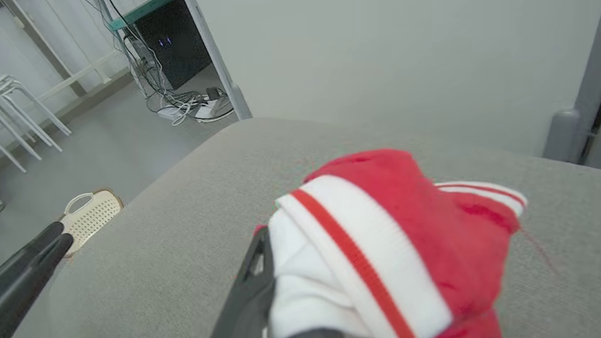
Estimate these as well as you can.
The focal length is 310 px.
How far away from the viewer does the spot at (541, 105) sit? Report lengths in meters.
0.600 m
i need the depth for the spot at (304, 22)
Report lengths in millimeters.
817 mm
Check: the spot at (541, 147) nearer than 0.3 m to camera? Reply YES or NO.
NO
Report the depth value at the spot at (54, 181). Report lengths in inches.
71.5 in
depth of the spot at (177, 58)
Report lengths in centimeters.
216.5 cm
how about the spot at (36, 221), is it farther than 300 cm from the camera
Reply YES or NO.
NO
